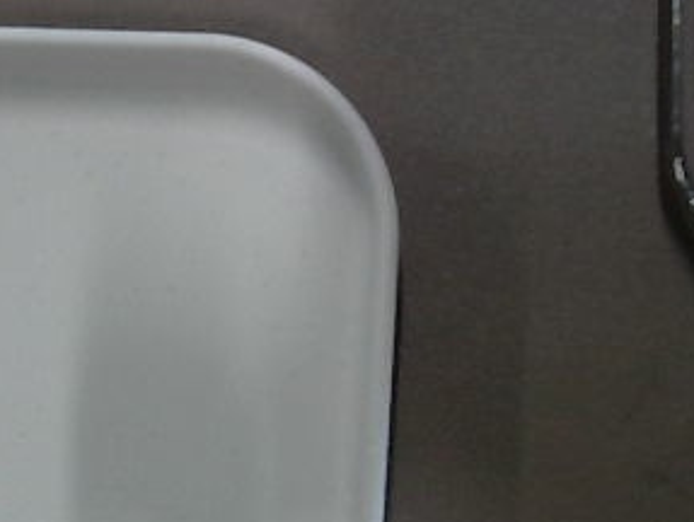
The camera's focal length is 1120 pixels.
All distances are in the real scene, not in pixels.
What's the as-the-crow-flies distance from the spot at column 315, row 373 to the spot at column 376, row 71? Answer: approx. 5.3 cm
What's the as-the-crow-flies distance from the spot at column 124, row 325 to the spot at column 625, row 332? Answer: approx. 8.5 cm
What's the as-the-crow-flies distance from the spot at column 564, row 223 to the spot at column 661, row 354? Answer: approx. 2.6 cm
